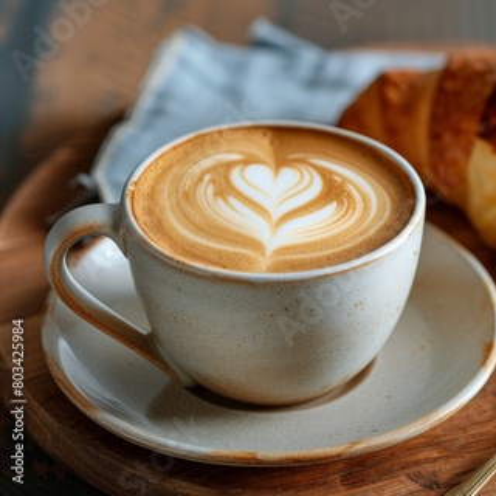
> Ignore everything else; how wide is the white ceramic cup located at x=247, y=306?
10.6 cm
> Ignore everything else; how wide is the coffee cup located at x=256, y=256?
8.6 cm
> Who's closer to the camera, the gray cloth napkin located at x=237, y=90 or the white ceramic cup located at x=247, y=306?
the white ceramic cup
